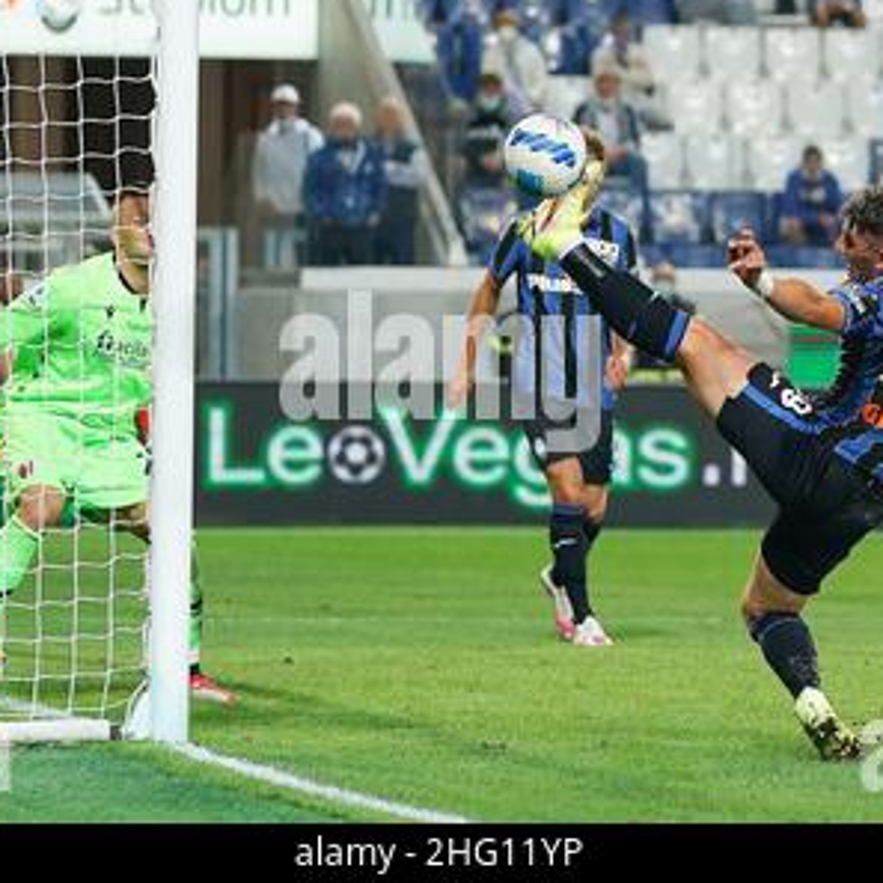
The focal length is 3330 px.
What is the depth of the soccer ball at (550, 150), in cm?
1160.2
